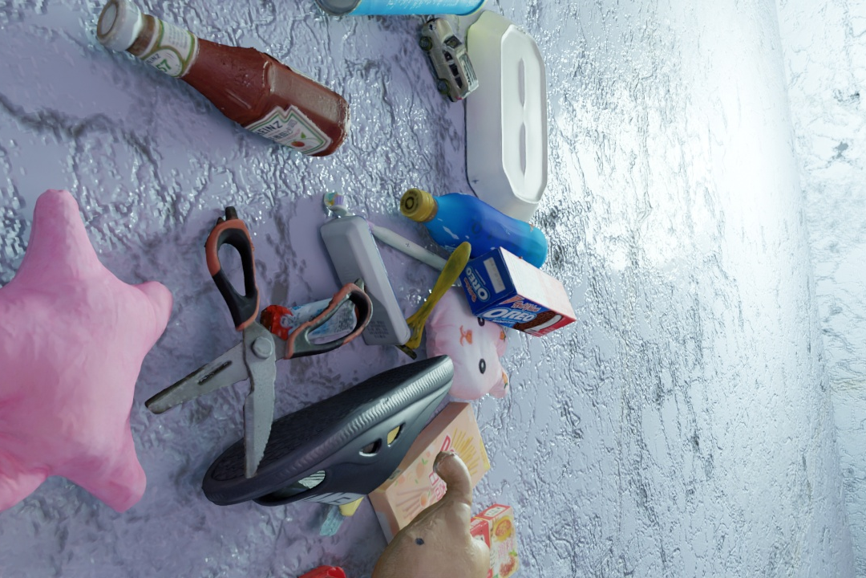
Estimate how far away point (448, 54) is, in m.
0.79
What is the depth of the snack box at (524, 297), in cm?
82.4
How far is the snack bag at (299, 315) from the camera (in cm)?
61.8
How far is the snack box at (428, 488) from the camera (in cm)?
74.5
